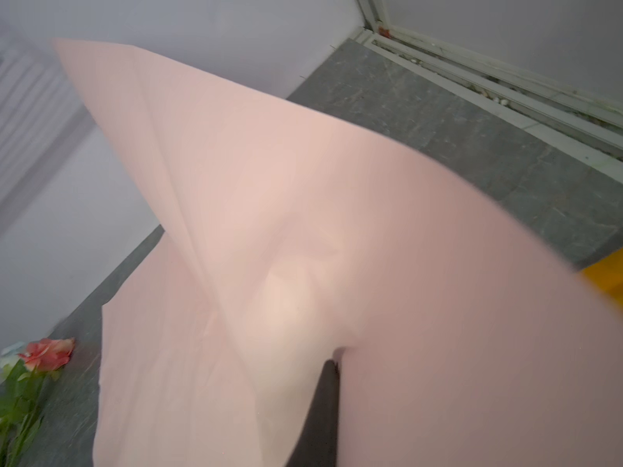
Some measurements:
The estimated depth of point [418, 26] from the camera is 36.3 centimeters.
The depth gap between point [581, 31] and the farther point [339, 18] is 27.2 centimeters.
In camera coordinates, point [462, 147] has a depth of 23.8 centimeters.
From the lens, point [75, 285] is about 62.6 centimeters away.
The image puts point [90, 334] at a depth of 53.6 centimeters.
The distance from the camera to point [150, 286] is 47.5 centimeters.
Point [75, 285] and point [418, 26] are 81.4 centimeters apart.
